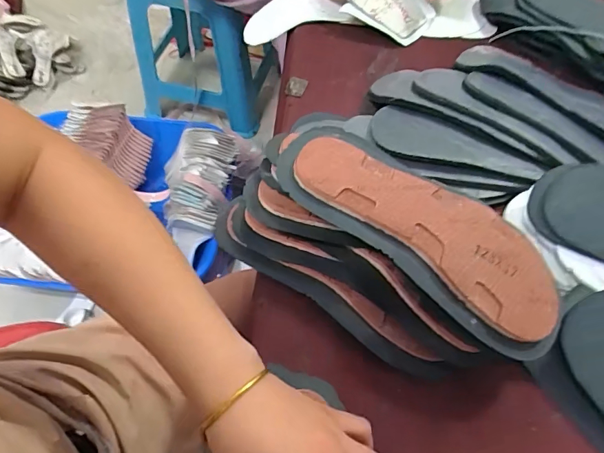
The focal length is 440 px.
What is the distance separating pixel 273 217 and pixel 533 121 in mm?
293

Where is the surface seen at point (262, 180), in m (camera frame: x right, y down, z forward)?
(-0.036, -0.042, 0.401)

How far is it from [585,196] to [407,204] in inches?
6.62

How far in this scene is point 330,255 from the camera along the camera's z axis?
391mm

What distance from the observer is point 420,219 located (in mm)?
343

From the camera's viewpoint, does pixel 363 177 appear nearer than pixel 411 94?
Yes

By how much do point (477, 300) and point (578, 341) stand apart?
10.0cm

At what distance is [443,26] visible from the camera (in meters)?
0.602

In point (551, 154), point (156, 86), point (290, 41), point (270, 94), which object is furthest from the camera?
point (270, 94)

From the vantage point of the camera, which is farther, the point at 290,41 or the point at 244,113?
the point at 244,113

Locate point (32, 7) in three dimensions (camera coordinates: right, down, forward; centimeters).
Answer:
(-103.1, -84.0, 168.0)

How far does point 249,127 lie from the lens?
1.407m

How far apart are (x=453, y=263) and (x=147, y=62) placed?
1225mm

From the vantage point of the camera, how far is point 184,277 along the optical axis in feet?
0.935

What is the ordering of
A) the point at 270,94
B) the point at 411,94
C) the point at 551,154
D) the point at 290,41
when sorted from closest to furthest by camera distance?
the point at 551,154
the point at 411,94
the point at 290,41
the point at 270,94

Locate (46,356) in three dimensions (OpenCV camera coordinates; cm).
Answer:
(-24.2, 12.3, 41.5)

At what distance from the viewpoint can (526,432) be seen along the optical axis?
0.336m

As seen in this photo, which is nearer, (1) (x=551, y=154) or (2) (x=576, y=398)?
(2) (x=576, y=398)

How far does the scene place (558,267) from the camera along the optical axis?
388mm

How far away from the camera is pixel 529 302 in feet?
1.060

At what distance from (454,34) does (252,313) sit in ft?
1.537

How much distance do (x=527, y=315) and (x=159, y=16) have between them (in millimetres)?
1643

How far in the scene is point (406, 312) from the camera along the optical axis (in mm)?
367
